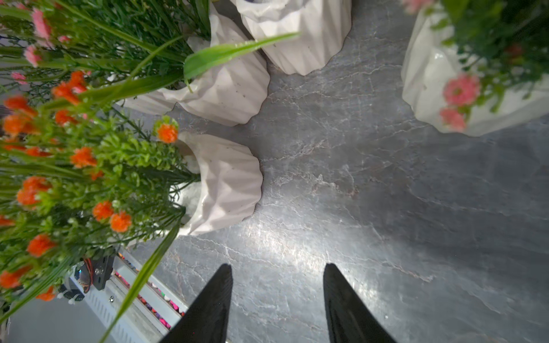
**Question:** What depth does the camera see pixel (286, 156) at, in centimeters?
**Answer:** 20.4 cm

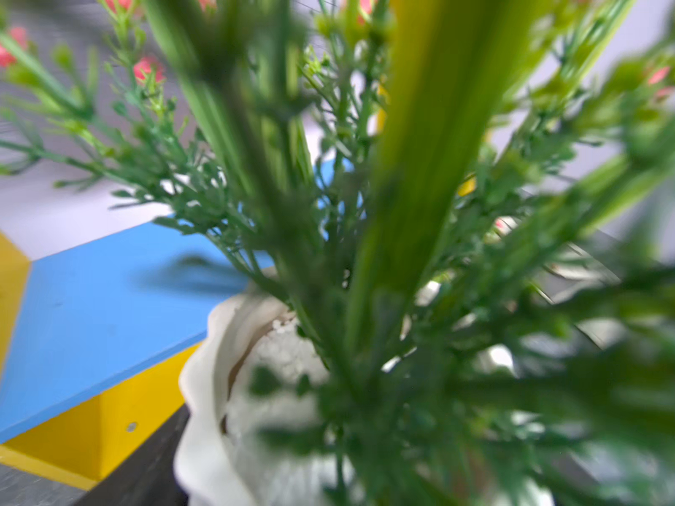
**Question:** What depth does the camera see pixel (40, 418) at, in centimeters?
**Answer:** 21.9 cm

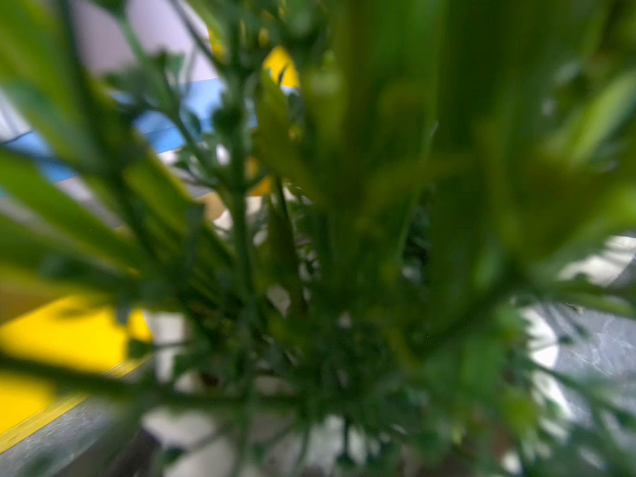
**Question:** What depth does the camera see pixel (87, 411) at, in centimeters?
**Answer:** 17.9 cm

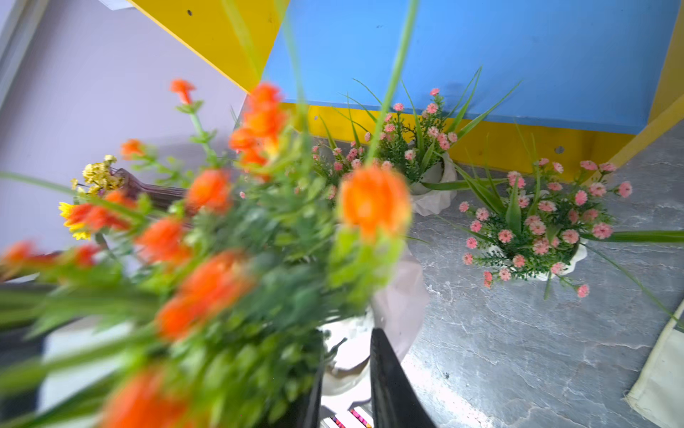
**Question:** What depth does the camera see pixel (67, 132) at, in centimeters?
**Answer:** 50.7 cm

